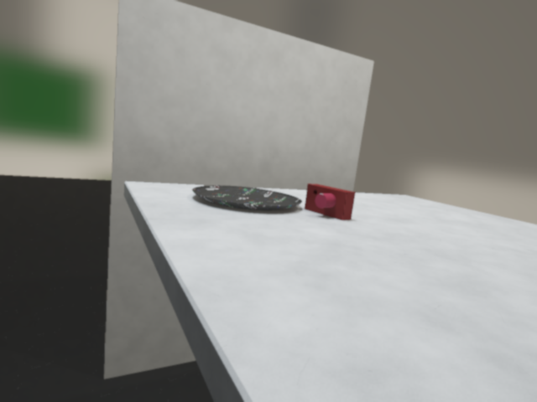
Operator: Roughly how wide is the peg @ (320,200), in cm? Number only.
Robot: 2.2
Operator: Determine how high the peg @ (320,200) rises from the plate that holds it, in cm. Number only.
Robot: 2.3
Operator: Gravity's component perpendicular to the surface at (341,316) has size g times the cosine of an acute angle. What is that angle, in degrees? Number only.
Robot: 0
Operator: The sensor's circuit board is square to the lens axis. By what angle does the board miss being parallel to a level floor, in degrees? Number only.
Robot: 81
